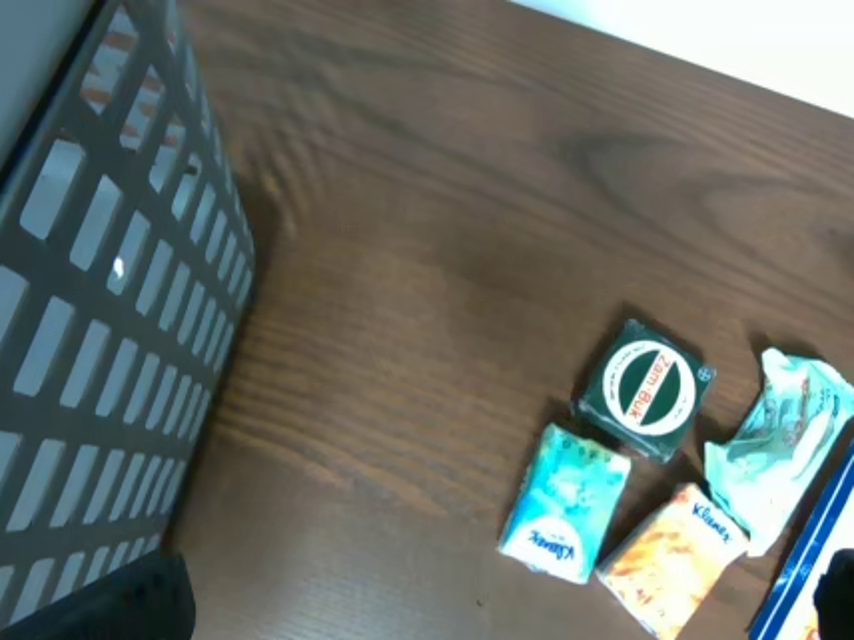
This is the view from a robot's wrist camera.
1. Taking x to grow rightward, would the offset dx = x_object - x_centre for the soft green-and-white packet at (x=759, y=469) be negative or positive?
positive
2. Suppose the arm on whichever side of the frame is closer handles the grey basket at (x=58, y=246). Is that the right-side arm?
no
3. Would pushing the soft green-and-white packet at (x=759, y=469) toward the gripper mean moving it leftward in the camera's view?
yes
